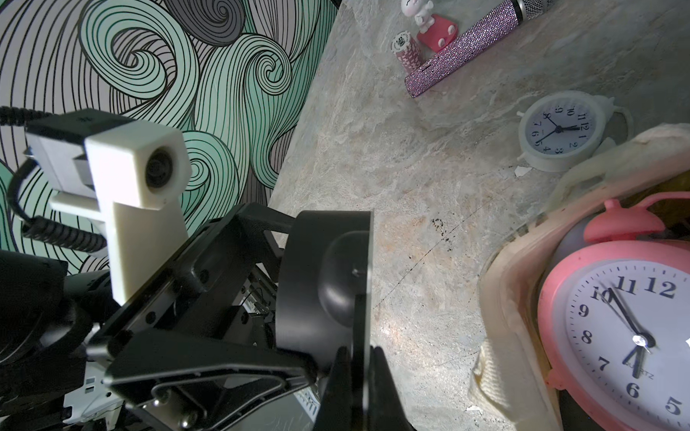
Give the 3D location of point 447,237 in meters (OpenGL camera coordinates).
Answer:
(0.164, -0.033, -0.405)

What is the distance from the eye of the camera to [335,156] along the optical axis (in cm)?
59.8

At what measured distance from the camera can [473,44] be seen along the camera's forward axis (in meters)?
0.41

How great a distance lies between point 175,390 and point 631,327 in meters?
0.25

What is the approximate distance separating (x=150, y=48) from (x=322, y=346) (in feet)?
2.11

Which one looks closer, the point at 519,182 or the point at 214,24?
the point at 519,182

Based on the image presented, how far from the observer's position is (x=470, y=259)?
0.38 meters

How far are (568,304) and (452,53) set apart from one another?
0.41 m

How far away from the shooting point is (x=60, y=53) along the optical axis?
445 mm

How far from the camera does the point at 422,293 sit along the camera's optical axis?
1.361ft

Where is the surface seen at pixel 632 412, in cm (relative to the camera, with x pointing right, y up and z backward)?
(16.3, -10.4, -13.9)

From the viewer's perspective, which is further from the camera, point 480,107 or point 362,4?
point 362,4

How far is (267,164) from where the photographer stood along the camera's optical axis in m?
0.75

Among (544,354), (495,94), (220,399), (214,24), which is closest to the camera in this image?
(220,399)

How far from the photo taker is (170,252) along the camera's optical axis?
0.511 feet

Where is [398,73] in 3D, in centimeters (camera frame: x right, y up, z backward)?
(11.2, 27.4, -52.7)

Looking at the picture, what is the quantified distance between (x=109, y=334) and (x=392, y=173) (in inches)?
17.31

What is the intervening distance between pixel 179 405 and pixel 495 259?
0.19 meters

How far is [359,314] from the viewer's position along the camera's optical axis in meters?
0.10

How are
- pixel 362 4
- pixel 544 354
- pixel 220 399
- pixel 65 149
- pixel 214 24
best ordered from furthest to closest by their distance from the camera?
pixel 362 4
pixel 214 24
pixel 544 354
pixel 220 399
pixel 65 149

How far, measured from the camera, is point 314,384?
0.12 m

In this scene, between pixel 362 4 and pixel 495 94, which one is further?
pixel 362 4

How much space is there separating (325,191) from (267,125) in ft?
0.87
